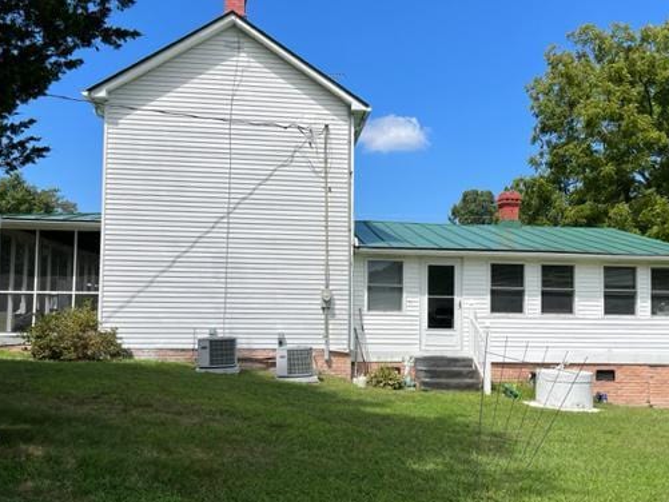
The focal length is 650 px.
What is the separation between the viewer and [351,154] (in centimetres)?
1536

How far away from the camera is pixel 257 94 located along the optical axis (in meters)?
15.3

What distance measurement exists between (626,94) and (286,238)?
1454cm

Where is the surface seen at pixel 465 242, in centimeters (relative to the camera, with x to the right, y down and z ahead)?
(317, -21, 1568)

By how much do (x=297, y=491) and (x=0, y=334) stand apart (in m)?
11.9

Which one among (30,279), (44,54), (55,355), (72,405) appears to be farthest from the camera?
(30,279)

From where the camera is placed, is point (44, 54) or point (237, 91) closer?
point (44, 54)

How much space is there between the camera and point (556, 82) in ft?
92.7

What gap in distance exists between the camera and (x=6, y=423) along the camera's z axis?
22.0ft

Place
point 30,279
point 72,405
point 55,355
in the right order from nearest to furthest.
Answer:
1. point 72,405
2. point 55,355
3. point 30,279

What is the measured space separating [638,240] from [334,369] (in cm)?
893

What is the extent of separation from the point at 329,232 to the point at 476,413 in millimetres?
6130

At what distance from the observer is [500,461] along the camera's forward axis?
6735 millimetres

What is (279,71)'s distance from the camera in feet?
50.6

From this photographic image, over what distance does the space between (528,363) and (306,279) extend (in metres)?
5.58

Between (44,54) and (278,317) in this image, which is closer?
(44,54)

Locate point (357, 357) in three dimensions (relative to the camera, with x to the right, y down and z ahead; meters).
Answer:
(0.53, 2.48, 15.05)

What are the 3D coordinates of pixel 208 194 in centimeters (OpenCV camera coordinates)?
(-284, -128, 1488)

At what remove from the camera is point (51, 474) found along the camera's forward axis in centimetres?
521

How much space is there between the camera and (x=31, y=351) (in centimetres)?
1363

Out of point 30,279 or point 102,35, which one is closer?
point 102,35

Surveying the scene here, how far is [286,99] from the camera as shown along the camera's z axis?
15.3m

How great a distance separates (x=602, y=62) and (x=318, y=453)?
2555 cm
